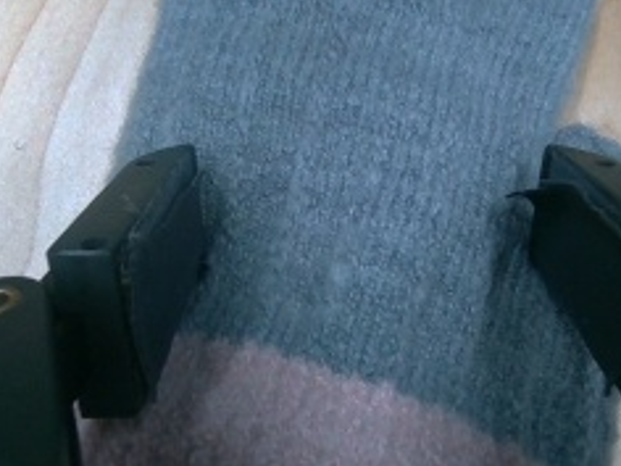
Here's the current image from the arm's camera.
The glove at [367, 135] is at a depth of 94 millimeters.
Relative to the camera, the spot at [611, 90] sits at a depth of 124 millimeters.
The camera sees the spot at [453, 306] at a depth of 91 millimeters.
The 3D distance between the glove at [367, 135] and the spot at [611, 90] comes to 68 millimeters.
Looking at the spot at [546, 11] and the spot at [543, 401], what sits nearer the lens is the spot at [543, 401].
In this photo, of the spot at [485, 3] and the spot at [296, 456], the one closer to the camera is the spot at [296, 456].
